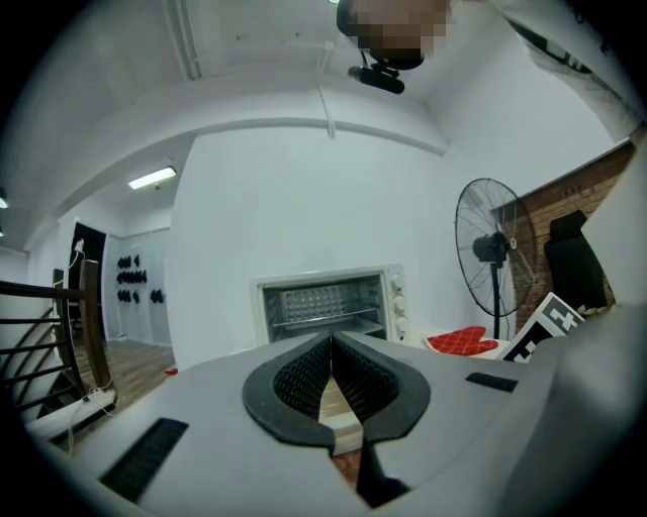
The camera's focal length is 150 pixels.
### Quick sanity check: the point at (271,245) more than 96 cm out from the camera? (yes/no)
no

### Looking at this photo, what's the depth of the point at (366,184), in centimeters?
93.2 cm

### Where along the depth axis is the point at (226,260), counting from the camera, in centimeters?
68.6 cm

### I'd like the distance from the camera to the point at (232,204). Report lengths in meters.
0.735 m

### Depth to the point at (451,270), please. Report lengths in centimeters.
97.5 cm

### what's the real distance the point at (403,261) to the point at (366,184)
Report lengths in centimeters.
55.1 cm

